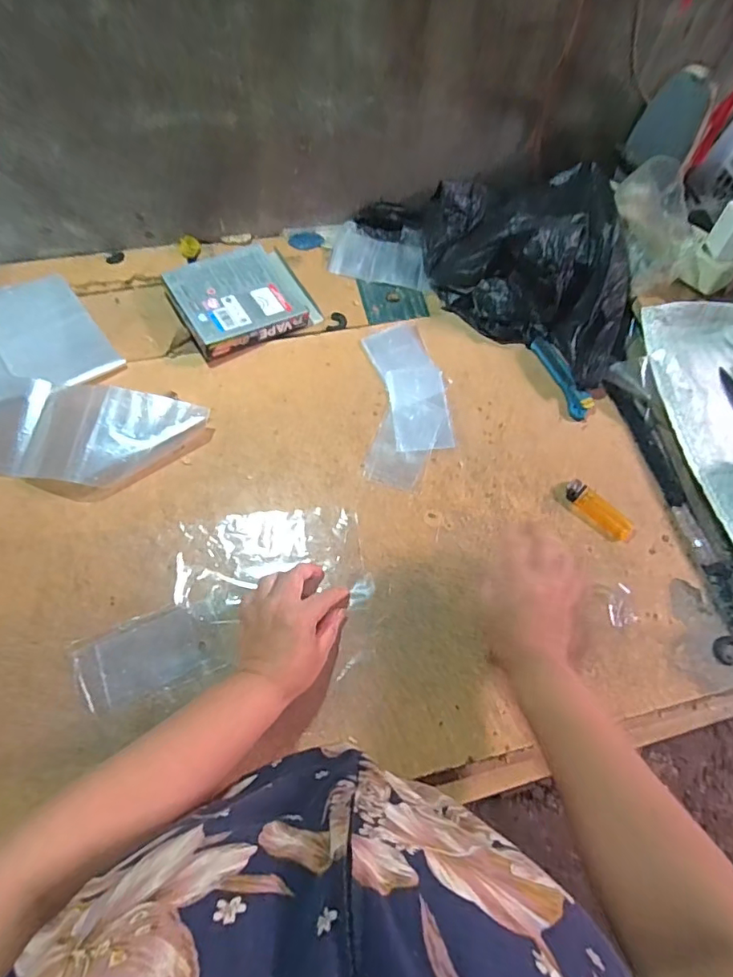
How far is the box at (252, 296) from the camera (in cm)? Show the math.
Edges: (181, 322), (298, 281)
Actual size ≈ 15.8 cm
Size in pixels = sqrt((298 - 181)^2 + (322 - 281)^2) = 124 px
Focal length ≈ 530 px
Distance from the camera = focal length * actual size / size in pixels = 530 * 15.8 / 124 = 67.5 cm
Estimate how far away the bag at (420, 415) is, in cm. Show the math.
Edges: (413, 368), (426, 452)
Actual size ≈ 10.1 cm
Size in pixels = sqrt((426 - 413)^2 + (452 - 368)^2) = 85 px
Distance from the camera = focal length * actual size / size in pixels = 530 * 10.1 / 85 = 63.0 cm
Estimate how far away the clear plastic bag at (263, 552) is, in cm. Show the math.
Edges: (173, 600), (372, 580)
Actual size ≈ 20.4 cm
Size in pixels = sqrt((372 - 173)^2 + (600 - 580)^2) = 200 px
Distance from the camera = focal length * actual size / size in pixels = 530 * 20.4 / 200 = 54.1 cm
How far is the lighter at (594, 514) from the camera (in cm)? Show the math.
Edges: (565, 486), (630, 538)
Actual size ≈ 9.0 cm
Size in pixels = sqrt((630 - 565)^2 + (538 - 486)^2) = 83 px
Distance from the camera = focal length * actual size / size in pixels = 530 * 9.0 / 83 = 57.5 cm
